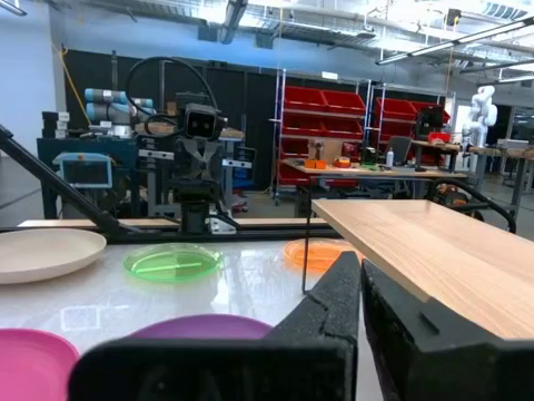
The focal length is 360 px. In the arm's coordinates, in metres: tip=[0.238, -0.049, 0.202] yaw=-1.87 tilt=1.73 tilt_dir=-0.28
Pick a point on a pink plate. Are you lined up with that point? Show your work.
Pink plate: pixel (19, 360)
Going straight down, the gripper lands: below the picture
Error right in the picture ≈ -0.275 m
Error up in the picture ≈ 0.190 m
Picture right, in the arm's axes = (cos(yaw), sin(yaw)) = (cos(-1.87), sin(-1.87)) = (-0.295, -0.956)
Picture up, in the arm's axes = (-sin(yaw), cos(yaw)) = (0.956, -0.295)
Move = error right * picture right + error up * picture up = -0.275 * (-0.295, -0.956) + 0.190 * (0.956, -0.295) = (0.263, 0.207) m
Target = tip + move = (0.238, -0.049) + (0.263, 0.207) = (0.501, 0.158) m
Distance to move = sqrt(0.263^2 + 0.207^2) = 0.335 m
Lined up (within 0.02 m)? 0.335 >= 0.02, so no
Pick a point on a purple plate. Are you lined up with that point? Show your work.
Purple plate: pixel (201, 326)
Going straight down, the gripper lands: below the picture
Error right in the picture ≈ -0.126 m
Error up in the picture ≈ 0.252 m
Picture right, in the arm's axes = (cos(yaw), sin(yaw)) = (cos(-1.87), sin(-1.87)) = (-0.295, -0.956)
Picture up, in the arm's axes = (-sin(yaw), cos(yaw)) = (0.956, -0.295)
Move = error right * picture right + error up * picture up = -0.126 * (-0.295, -0.956) + 0.252 * (0.956, -0.295) = (0.278, 0.046) m
Target = tip + move = (0.238, -0.049) + (0.278, 0.046) = (0.516, -0.003) m
Distance to move = sqrt(0.278^2 + 0.046^2) = 0.282 m
Lined up (within 0.02 m)? 0.282 >= 0.02, so no
